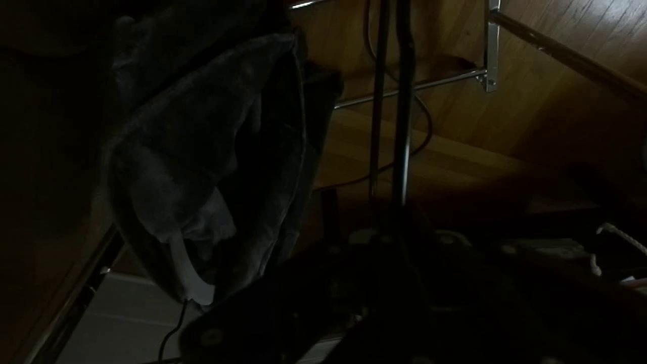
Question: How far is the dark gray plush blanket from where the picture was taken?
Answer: about 391 millimeters

